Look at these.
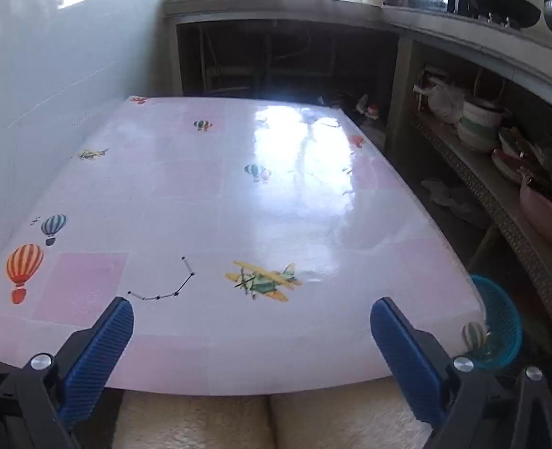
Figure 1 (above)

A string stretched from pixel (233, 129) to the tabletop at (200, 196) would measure 0.217 m.
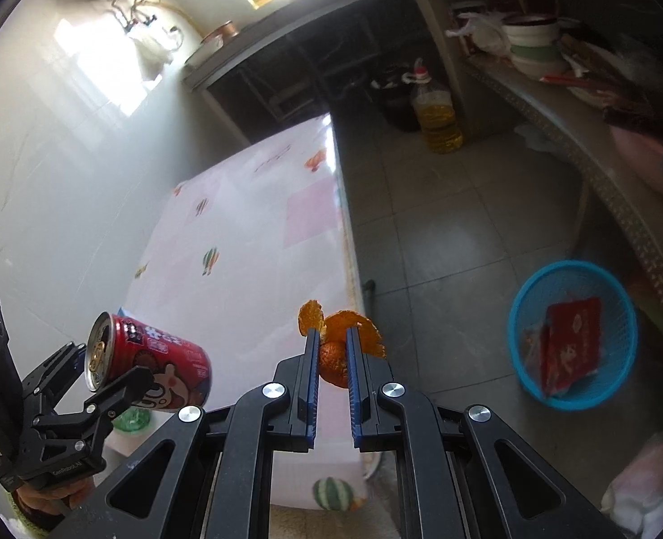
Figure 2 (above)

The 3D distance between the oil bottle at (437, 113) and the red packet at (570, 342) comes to 0.877 m.
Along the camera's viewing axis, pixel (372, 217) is 0.950 m out.
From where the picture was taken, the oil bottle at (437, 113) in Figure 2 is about 0.856 m away.
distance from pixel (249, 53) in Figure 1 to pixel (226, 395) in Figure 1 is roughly 1.663 m
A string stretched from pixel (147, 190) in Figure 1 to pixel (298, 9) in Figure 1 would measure 1.098 m.
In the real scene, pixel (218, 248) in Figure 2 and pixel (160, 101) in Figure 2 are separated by 0.863 m, point to point.
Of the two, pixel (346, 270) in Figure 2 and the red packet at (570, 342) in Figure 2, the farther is the red packet at (570, 342) in Figure 2.
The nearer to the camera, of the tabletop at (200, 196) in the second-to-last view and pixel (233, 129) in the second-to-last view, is the tabletop at (200, 196) in the second-to-last view.
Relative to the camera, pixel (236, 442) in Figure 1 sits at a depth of 0.189 m.
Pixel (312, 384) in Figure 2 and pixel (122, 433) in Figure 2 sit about 0.433 m from each other.
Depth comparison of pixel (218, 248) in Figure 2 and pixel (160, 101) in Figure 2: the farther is pixel (160, 101) in Figure 2.
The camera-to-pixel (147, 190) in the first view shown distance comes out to 0.375 m.
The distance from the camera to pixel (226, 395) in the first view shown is 0.192 m.
